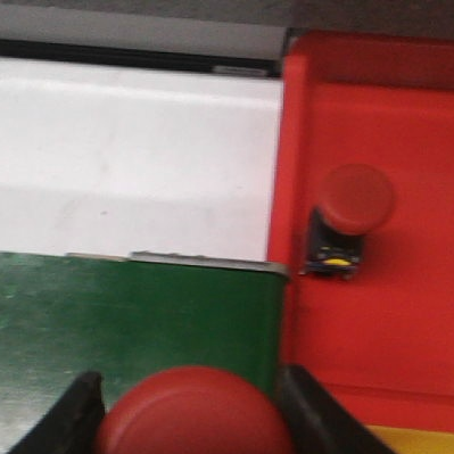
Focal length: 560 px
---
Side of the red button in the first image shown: right.
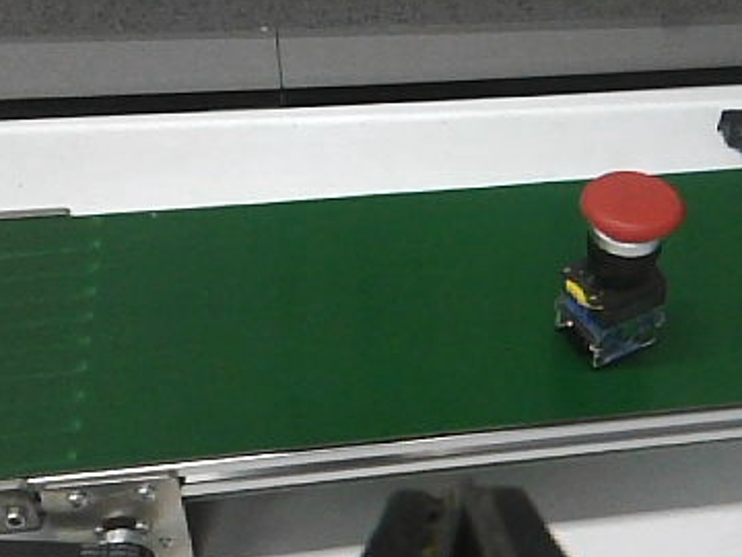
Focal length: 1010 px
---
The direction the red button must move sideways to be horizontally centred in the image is left.
